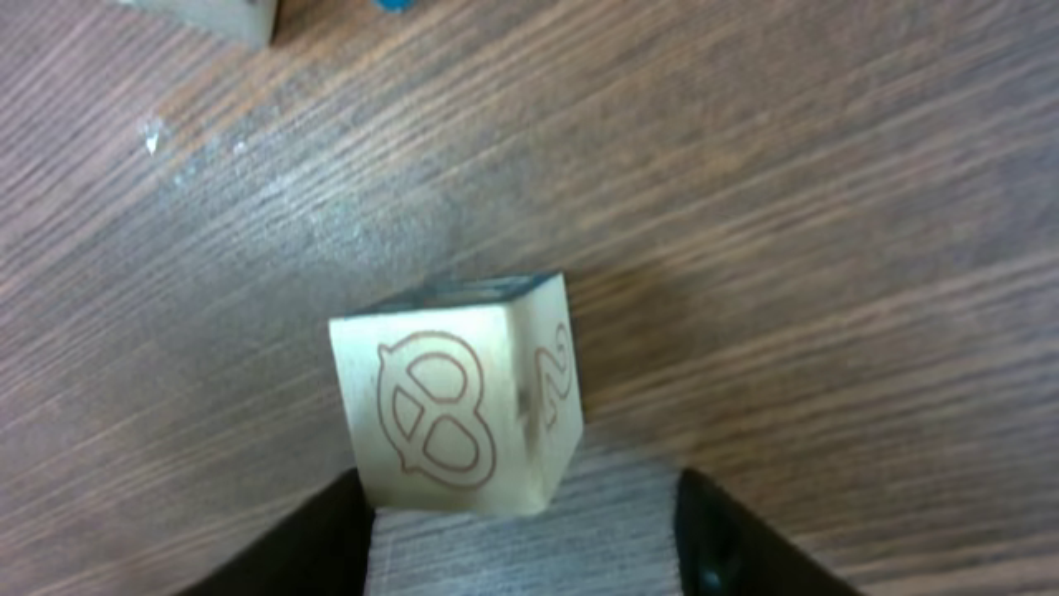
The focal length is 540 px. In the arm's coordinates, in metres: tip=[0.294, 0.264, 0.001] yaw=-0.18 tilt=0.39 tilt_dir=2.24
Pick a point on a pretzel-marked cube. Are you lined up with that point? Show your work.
Pretzel-marked cube: pixel (455, 398)
Where the gripper would land: (540, 464)
Offset right in the image ~ -0.003 m
Offset up in the image ~ 0.024 m
Image right, in the arm's axes = (cos(yaw), sin(yaw)) = (cos(-0.18), sin(-0.18)) = (0.984, -0.179)
Image up, in the arm's axes = (-sin(yaw), cos(yaw)) = (0.179, 0.984)
Move = offset right * image right + offset up * image up = -0.003 * (0.984, -0.179) + 0.024 * (0.179, 0.984) = (0.001, 0.024) m
Target = tip + move = (0.294, 0.264) + (0.001, 0.024) = (0.295, 0.288) m
Length of the move = sqrt(0.001**2 + 0.024**2) = 0.024 m
Lined up (within 0.02 m)? 0.024 >= 0.02, so no
